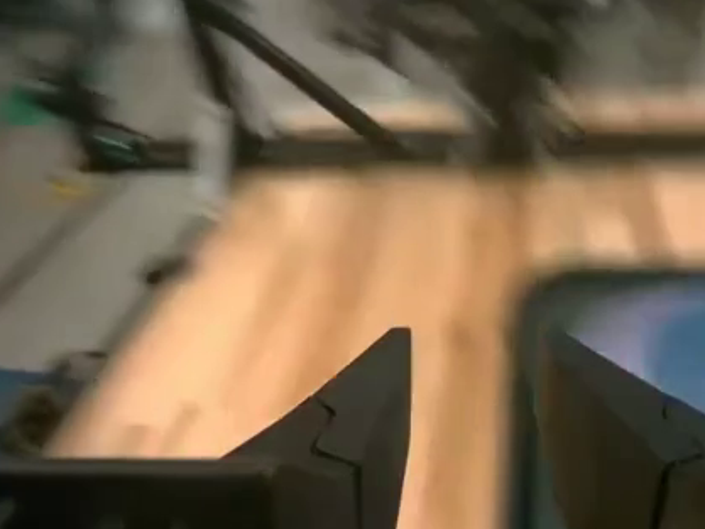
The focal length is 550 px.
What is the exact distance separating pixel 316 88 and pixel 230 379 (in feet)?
1.23

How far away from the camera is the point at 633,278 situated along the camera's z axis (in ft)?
1.56

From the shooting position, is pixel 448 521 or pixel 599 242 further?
pixel 599 242

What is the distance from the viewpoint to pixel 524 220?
0.57 m

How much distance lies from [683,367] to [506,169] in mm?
346

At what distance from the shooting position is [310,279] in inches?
22.72

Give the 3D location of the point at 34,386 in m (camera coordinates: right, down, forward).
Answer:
(-0.272, 0.105, 0.510)

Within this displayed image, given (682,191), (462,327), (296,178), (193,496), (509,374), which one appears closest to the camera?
(193,496)

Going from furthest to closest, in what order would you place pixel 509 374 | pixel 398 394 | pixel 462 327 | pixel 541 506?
pixel 462 327 > pixel 509 374 > pixel 541 506 > pixel 398 394

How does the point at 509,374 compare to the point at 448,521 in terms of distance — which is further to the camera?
the point at 509,374

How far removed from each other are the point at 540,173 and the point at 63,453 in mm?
549

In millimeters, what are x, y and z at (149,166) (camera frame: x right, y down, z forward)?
(-289, -142, 828)

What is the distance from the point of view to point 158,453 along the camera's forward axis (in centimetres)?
46.0

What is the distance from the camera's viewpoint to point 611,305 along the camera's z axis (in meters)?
0.46

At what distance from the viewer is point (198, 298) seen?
1.939 feet

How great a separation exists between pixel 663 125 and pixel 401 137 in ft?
1.08

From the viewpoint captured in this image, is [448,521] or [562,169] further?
[562,169]

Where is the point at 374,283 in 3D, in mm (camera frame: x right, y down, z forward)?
(24, 18, 552)

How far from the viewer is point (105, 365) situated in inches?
21.52

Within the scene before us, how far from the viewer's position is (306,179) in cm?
72.2

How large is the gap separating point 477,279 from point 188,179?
0.44 m

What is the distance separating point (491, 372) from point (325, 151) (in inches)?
16.32

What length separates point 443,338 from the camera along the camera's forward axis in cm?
48.1
